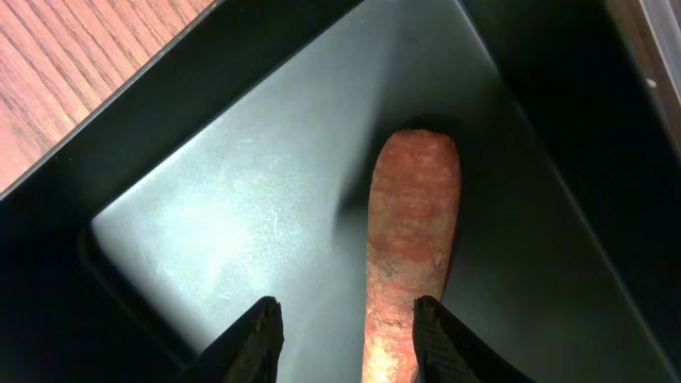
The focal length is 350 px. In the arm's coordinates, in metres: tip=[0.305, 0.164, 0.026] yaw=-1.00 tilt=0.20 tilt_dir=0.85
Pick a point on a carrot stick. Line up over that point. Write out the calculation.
Carrot stick: pixel (411, 230)
Where the gripper would land: (346, 256)
Error right in the picture ≈ 0.019 m
Error up in the picture ≈ 0.021 m
Picture right, in the arm's axes = (cos(yaw), sin(yaw)) = (cos(-1.00), sin(-1.00)) = (0.540, -0.841)
Picture up, in the arm's axes = (-sin(yaw), cos(yaw)) = (0.841, 0.540)
Move = error right × picture right + error up × picture up = 0.019 × (0.540, -0.841) + 0.021 × (0.841, 0.540) = (0.028, -0.005) m
Target = tip + move = (0.305, 0.164) + (0.028, -0.005) = (0.333, 0.159) m
Distance to move = √(0.028² + (-0.005)²) = 0.028 m
Lined up to begin with (within 0.02 m)? 0.028 ≥ 0.02, so no
